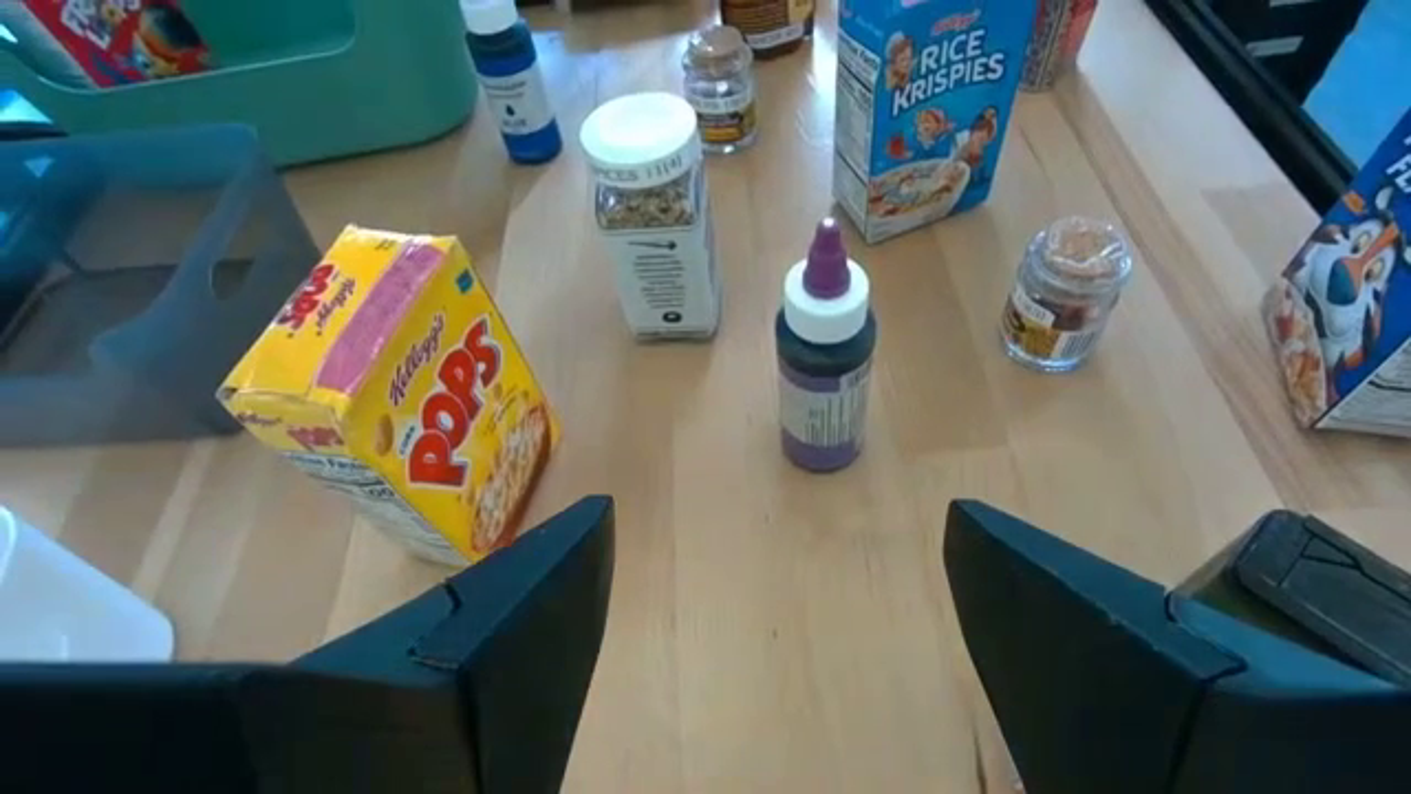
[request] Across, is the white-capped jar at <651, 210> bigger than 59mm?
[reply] no
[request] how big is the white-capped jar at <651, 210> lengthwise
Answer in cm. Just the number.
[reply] 10.8
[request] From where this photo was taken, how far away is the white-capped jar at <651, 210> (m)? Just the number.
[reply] 0.283
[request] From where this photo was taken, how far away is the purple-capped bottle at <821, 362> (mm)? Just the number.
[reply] 242
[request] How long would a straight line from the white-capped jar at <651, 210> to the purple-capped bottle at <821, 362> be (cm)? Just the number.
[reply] 9.6
